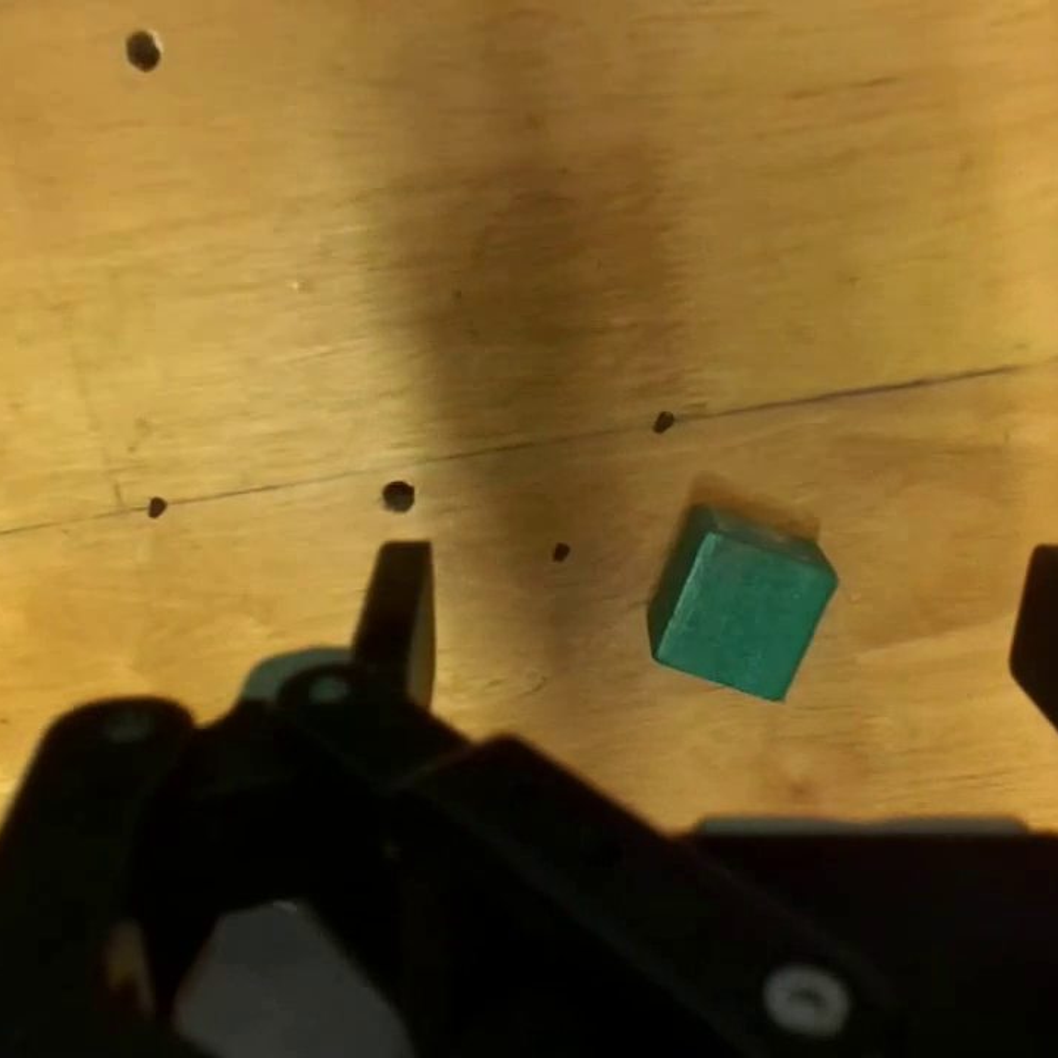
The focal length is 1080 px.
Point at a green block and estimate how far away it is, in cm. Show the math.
Position in the image: (750, 578)
Edges: (662, 576), (815, 630)
Span in the image = √((815 - 662)² + (630 - 576)²) = 162 px
Actual span ≈ 4.4 cm
Distance = focal length × actual span / span in the image = 1080 × 4.4 / 162 = 29.3 cm
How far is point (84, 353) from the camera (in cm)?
30.2
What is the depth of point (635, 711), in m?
0.328
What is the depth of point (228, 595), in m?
0.318
